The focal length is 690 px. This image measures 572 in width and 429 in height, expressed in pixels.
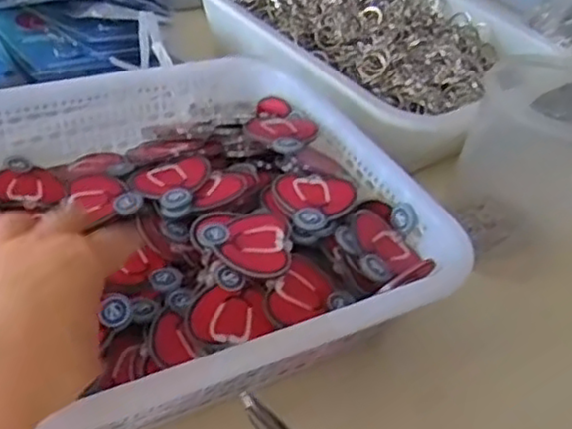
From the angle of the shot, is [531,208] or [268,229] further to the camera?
[531,208]

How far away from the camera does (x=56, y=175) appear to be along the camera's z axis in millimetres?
453

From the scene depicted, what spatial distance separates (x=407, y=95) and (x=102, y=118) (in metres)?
0.262

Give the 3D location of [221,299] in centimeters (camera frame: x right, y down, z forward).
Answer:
(-3.5, 4.6, 37.0)

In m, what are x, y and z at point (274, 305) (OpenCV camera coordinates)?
(-0.007, 0.048, 0.369)

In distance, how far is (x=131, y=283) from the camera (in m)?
0.391

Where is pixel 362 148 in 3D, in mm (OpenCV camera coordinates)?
(51, -45, 470)

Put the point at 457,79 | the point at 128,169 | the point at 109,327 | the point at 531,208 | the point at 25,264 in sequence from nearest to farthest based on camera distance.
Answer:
the point at 25,264
the point at 109,327
the point at 128,169
the point at 531,208
the point at 457,79

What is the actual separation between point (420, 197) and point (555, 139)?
131 mm

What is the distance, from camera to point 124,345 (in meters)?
0.368

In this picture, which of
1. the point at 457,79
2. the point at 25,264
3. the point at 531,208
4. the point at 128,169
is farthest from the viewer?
the point at 457,79

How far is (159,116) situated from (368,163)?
166mm

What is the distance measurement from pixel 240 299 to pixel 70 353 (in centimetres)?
13.0

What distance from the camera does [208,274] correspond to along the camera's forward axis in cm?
38.0

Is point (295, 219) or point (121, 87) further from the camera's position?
point (121, 87)

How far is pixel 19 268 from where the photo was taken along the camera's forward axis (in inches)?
10.64

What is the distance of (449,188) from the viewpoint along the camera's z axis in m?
0.537

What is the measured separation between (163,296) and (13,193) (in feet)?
0.422

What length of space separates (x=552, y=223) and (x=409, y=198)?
0.524 ft

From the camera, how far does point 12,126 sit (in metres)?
0.464

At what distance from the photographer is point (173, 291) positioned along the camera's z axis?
0.385 metres

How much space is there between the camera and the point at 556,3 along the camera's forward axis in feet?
2.167
